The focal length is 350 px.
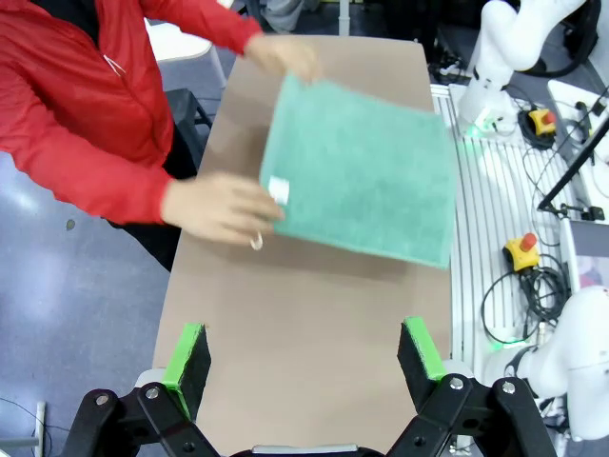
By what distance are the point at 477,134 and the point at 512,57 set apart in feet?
1.078

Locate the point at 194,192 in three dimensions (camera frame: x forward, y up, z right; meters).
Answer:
(0.462, 0.058, -0.152)

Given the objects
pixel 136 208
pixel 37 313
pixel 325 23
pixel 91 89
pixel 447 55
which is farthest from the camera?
pixel 325 23

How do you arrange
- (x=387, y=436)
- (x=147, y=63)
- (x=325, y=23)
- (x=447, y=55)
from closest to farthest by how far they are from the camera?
(x=387, y=436) < (x=147, y=63) < (x=447, y=55) < (x=325, y=23)

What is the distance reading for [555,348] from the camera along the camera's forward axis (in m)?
0.458

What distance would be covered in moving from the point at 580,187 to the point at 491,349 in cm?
63.7

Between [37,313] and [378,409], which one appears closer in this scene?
[378,409]

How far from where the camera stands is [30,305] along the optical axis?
1.654m

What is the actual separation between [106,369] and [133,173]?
1.527m

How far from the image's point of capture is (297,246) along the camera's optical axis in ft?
2.390

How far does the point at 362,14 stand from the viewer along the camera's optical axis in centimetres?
237.9

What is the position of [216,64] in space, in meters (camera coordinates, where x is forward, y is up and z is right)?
(1.410, 0.775, -0.397)

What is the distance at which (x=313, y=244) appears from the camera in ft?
2.391

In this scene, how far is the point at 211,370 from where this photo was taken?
25.01 inches

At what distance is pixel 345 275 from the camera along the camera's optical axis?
0.696 metres

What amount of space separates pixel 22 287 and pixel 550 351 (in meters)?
2.596

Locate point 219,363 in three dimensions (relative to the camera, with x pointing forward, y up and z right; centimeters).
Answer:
(64.1, -25.6, -16.8)

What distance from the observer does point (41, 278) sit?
5.644 ft

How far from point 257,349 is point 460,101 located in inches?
38.17

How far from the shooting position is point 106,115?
0.565 metres

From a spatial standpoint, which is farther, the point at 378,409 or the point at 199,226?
the point at 378,409

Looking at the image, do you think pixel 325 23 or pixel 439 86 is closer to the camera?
pixel 439 86

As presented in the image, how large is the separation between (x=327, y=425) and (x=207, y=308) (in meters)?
0.335
